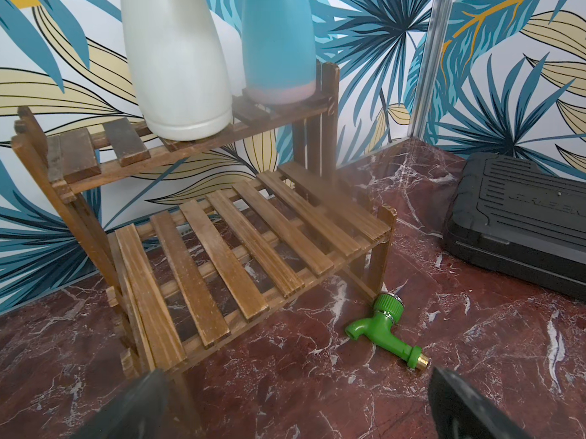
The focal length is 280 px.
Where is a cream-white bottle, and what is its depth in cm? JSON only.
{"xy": [178, 68], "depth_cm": 22.0}
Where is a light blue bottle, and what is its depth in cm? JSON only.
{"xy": [276, 15], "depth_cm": 27.3}
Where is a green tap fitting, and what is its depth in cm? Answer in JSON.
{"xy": [374, 327], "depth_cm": 39.0}
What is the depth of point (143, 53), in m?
0.21
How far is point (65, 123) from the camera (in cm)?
41.8
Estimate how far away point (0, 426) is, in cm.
33.9
